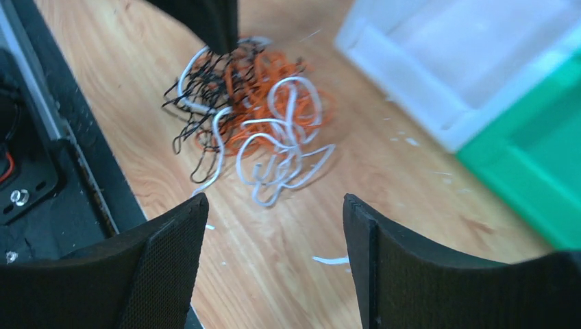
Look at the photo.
Is the surface at (x=246, y=75) nearer to the camera than the surface at (x=127, y=316), or the other way round?
the surface at (x=127, y=316)
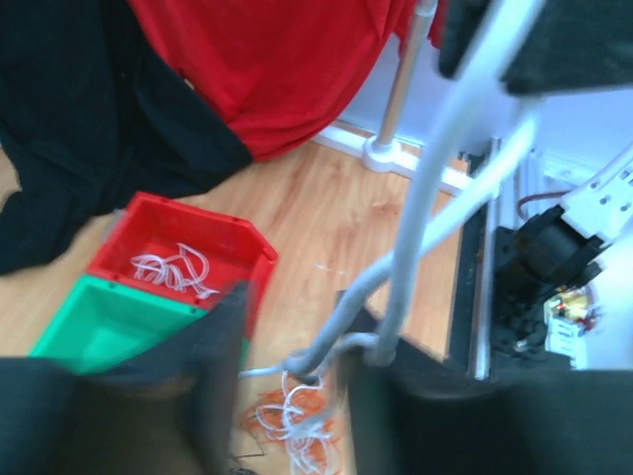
Is the surface at (x=188, y=112) nearer to the camera than the surface at (x=91, y=303), or the other way round?
the surface at (x=91, y=303)
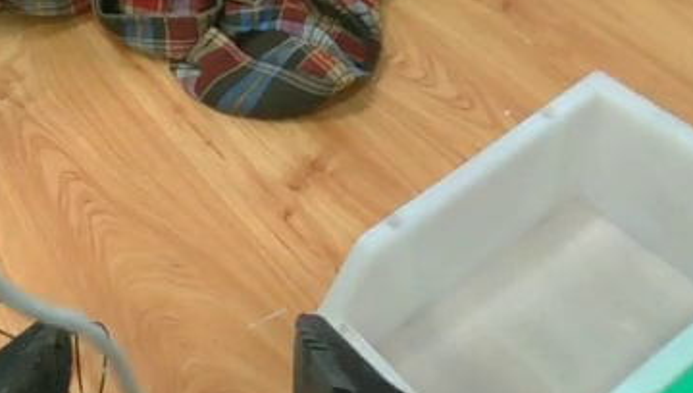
Is the surface at (x=626, y=162) nearer to the camera than the surface at (x=520, y=27), or the other way round?
the surface at (x=626, y=162)
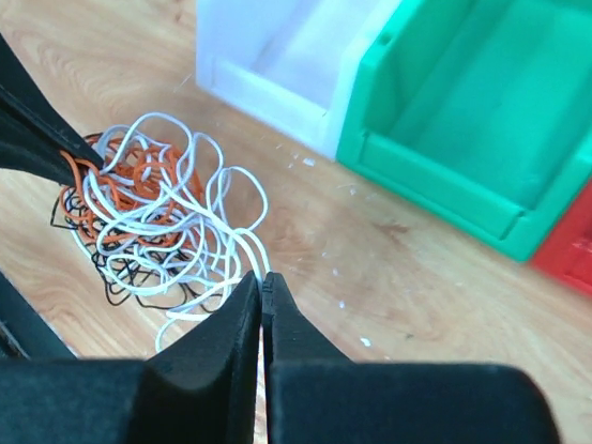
Is the surface at (x=383, y=81) nearer to the camera than the surface at (x=264, y=154), or the other way round?
the surface at (x=383, y=81)
